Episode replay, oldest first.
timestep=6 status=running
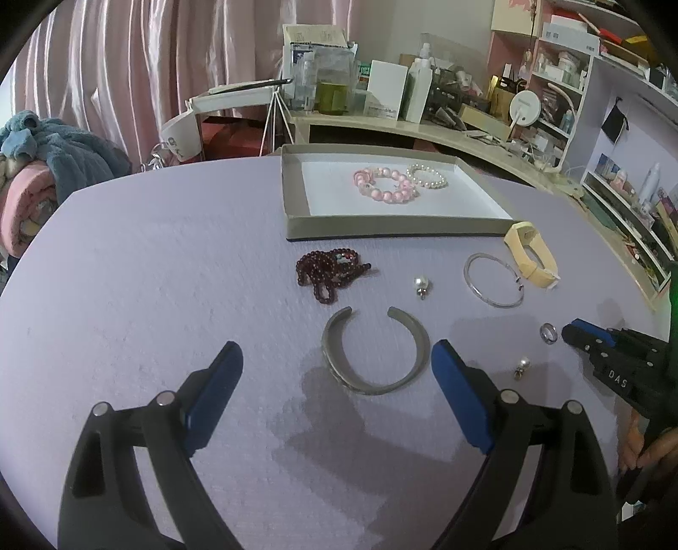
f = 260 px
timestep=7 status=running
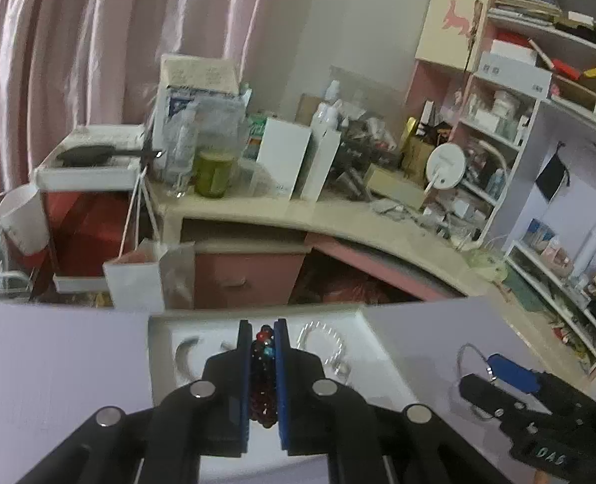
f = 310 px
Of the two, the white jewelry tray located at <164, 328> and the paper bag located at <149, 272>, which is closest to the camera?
The white jewelry tray.
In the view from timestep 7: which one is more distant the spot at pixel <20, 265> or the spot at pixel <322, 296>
The spot at pixel <322, 296>.
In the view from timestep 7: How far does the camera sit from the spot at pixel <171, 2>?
0.625m.
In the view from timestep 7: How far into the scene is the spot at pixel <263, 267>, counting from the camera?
0.783m.
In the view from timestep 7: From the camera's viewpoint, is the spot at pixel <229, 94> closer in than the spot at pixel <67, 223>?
No.
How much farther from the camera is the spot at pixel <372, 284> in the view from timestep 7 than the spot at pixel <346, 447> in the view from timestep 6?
0.945m.
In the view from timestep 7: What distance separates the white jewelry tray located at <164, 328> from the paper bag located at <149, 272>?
0.248m.
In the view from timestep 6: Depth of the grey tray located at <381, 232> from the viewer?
0.240m.
